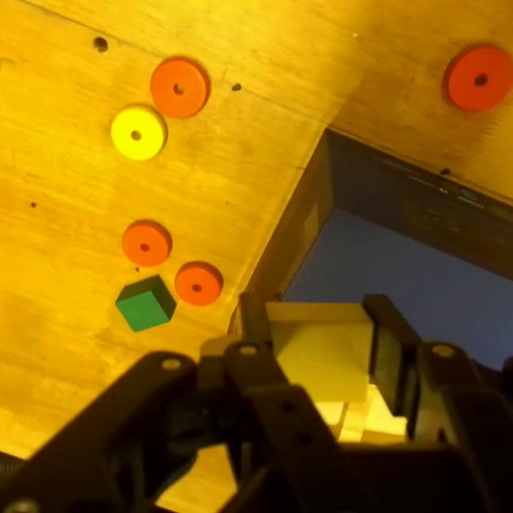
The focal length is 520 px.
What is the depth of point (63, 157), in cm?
37.1
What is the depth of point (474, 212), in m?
0.301
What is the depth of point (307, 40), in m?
0.307
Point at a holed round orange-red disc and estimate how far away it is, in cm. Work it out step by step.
Position in the image: (179, 83)
Opposite edges: (179, 57), (179, 117)
Span in pixels = 117 - 57 = 60 px
Actual span ~ 3.6 cm
Depth = focal length * actual span / span in pixels = 520 * 3.6 / 60 = 31.2 cm
